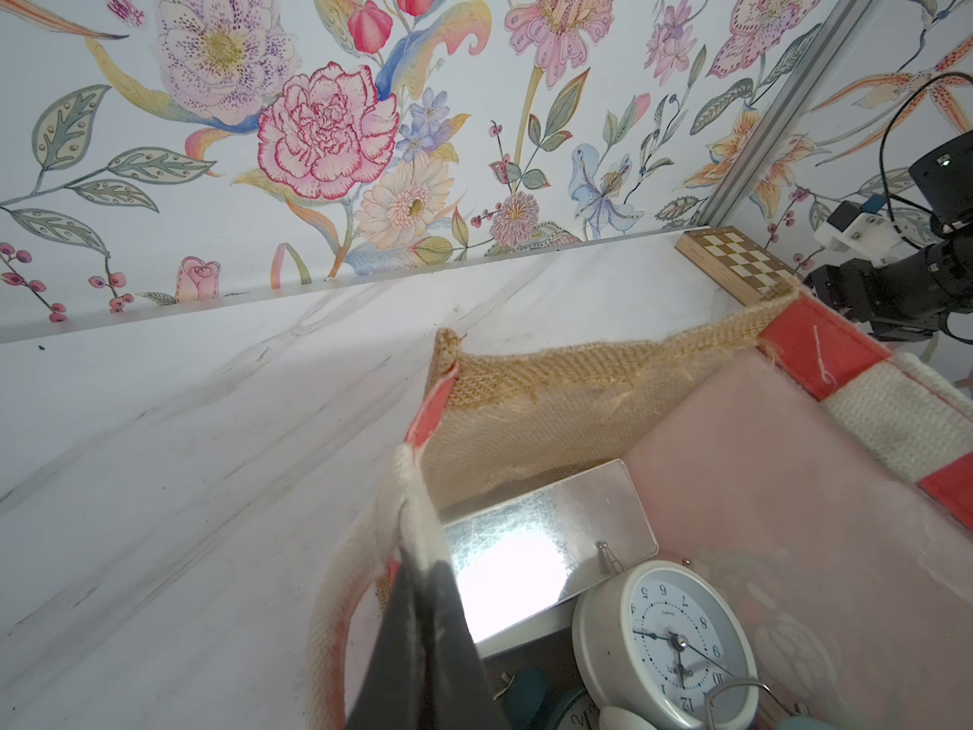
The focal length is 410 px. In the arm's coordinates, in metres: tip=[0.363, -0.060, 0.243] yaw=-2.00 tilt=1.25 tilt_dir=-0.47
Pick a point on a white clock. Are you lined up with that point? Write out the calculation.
White clock: pixel (660, 642)
Where the gripper would land if it went straight down: (379, 714)
Error right in the picture ≈ 0.138 m
Error up in the picture ≈ 0.019 m
Picture right, in the arm's axes = (cos(yaw), sin(yaw)) = (cos(-2.00), sin(-2.00)) = (-0.416, -0.909)
Picture up, in the arm's axes = (-sin(yaw), cos(yaw)) = (0.909, -0.416)
Move = error right × picture right + error up × picture up = 0.138 × (-0.416, -0.909) + 0.019 × (0.909, -0.416) = (-0.040, -0.133) m
Target = tip + move = (0.363, -0.060) + (-0.040, -0.133) = (0.323, -0.193) m
Length of the move = √((-0.040)² + (-0.133)²) = 0.139 m
Lined up (within 0.02 m)? 0.139 ≥ 0.02, so no
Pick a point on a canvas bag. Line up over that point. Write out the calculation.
Canvas bag: pixel (823, 475)
Where the gripper would land if it went straight down: (379, 714)
Error right in the picture ≈ 0.187 m
Error up in the picture ≈ 0.063 m
Picture right, in the arm's axes = (cos(yaw), sin(yaw)) = (cos(-2.00), sin(-2.00)) = (-0.416, -0.909)
Picture up, in the arm's axes = (-sin(yaw), cos(yaw)) = (0.909, -0.416)
Move = error right × picture right + error up × picture up = 0.187 × (-0.416, -0.909) + 0.063 × (0.909, -0.416) = (-0.021, -0.196) m
Target = tip + move = (0.363, -0.060) + (-0.021, -0.196) = (0.342, -0.256) m
Length of the move = √((-0.021)² + (-0.196)²) = 0.197 m
Lined up before moving (within 0.02 m)? 0.197 ≥ 0.02, so no
